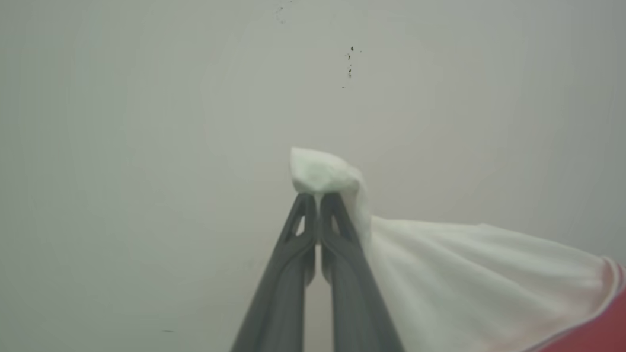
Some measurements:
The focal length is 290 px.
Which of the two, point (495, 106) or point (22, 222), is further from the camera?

Point (495, 106) is farther.

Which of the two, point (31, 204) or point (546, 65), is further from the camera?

Point (546, 65) is farther.

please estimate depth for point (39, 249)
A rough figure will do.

Roughly 365 millimetres from the viewpoint.

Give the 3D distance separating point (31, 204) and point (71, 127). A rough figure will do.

Somewhere around 107 millimetres.

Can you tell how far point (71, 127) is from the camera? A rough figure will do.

Roughly 393 millimetres from the viewpoint.

